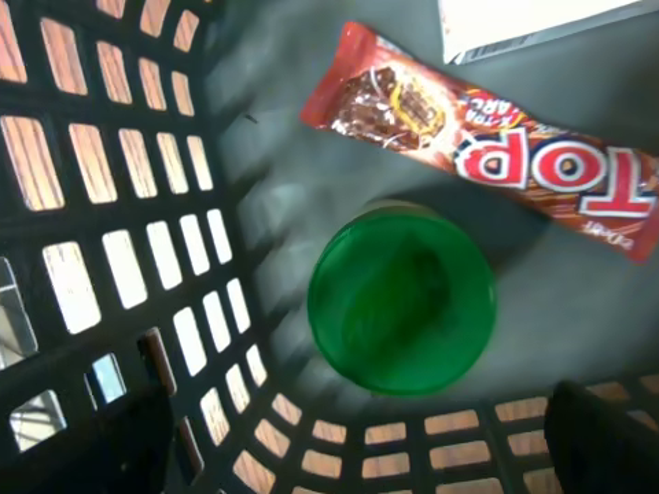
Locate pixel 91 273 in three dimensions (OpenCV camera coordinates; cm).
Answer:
(-7.4, 0.8, 14.3)

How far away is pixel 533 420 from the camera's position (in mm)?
216

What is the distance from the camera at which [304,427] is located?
23.7 centimetres

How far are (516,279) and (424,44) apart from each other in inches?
5.09

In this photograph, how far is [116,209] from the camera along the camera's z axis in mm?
158

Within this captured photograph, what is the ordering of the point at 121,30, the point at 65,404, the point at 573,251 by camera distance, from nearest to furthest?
the point at 65,404
the point at 121,30
the point at 573,251

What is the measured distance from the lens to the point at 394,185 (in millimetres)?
234

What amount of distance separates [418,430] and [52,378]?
169mm

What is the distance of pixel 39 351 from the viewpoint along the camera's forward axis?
0.399 ft

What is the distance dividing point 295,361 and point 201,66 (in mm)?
165

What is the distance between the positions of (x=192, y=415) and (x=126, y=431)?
101 millimetres

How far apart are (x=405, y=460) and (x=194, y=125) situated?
0.619ft

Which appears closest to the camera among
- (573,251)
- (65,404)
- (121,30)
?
(65,404)

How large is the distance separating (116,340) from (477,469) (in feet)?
0.517

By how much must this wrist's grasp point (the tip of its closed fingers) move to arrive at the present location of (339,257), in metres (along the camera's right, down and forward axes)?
(-0.002, -0.031, 0.046)

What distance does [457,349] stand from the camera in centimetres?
14.0

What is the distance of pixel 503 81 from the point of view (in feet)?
0.697

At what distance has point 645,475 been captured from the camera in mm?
60

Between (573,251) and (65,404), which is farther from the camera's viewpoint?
(573,251)

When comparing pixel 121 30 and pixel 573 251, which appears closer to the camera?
pixel 121 30

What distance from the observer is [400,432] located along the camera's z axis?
227 mm

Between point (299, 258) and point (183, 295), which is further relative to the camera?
point (299, 258)

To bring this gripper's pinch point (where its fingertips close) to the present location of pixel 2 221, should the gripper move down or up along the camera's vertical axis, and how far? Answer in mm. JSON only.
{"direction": "up", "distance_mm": 40}

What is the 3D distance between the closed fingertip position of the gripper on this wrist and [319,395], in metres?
0.168

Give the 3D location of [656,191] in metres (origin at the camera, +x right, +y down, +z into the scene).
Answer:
(0.153, -0.026, 0.196)

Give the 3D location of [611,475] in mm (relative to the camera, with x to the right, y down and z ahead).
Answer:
(46, 38, 69)

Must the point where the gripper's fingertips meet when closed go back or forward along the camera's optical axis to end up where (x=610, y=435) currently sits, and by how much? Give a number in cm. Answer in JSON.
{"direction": "back", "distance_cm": 2.6}
